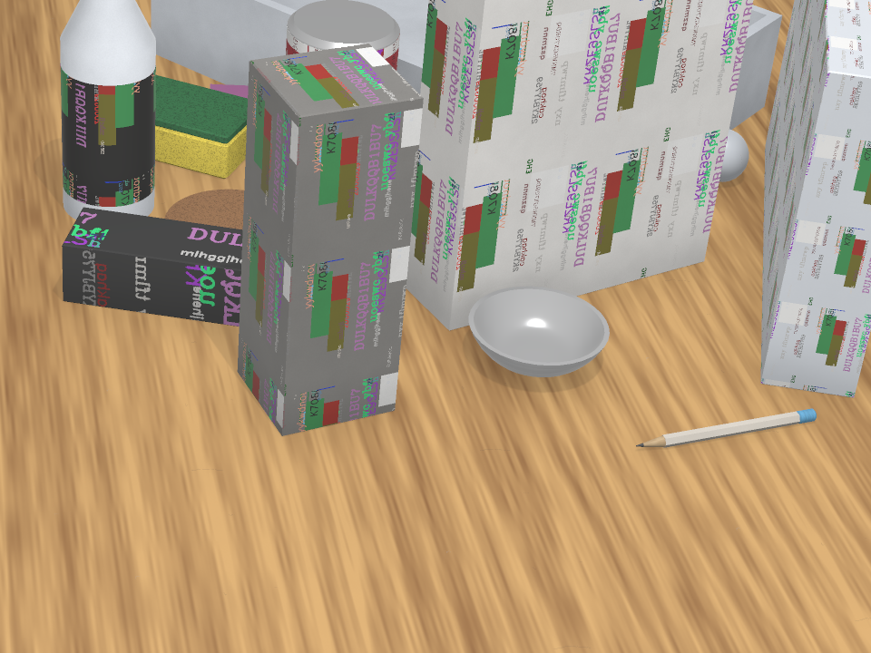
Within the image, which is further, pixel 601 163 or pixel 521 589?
pixel 601 163

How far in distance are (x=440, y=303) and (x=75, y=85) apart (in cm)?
26.2

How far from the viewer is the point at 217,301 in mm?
1203

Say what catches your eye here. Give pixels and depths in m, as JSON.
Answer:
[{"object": "pencil", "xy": [731, 429], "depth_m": 1.157}, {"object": "box", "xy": [326, 234], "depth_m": 1.061}]

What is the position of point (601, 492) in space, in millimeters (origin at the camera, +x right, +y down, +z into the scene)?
(91, 91, 1108)

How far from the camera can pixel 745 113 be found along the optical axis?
4.884 ft

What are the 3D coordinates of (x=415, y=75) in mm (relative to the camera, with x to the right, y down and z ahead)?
(-13, -169, 1358)

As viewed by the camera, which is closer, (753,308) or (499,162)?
(499,162)

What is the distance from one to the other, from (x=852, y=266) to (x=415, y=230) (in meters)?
0.26

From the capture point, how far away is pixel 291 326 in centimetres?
108.5

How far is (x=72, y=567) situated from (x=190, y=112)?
0.43 metres

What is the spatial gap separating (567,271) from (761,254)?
156mm

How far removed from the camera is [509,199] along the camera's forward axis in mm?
1195

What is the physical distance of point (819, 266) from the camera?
45.61 inches

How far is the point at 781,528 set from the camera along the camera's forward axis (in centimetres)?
109.5

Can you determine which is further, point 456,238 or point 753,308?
point 753,308

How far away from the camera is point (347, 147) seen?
3.402 ft

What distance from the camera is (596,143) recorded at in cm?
120.9
